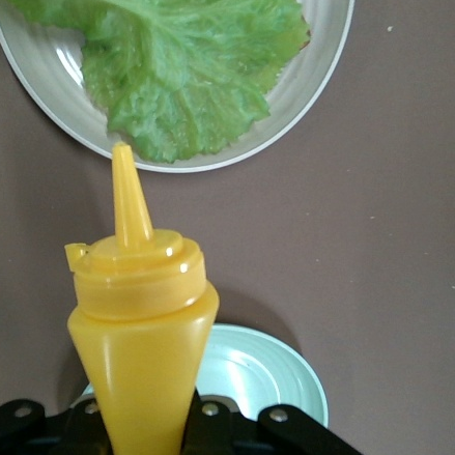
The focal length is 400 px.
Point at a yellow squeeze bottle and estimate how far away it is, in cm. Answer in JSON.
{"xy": [142, 319], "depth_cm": 10.1}
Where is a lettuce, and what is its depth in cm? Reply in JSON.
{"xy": [183, 58], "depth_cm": 21.2}
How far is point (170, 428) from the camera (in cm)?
10.4
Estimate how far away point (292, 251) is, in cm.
29.8
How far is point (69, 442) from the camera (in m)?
0.10
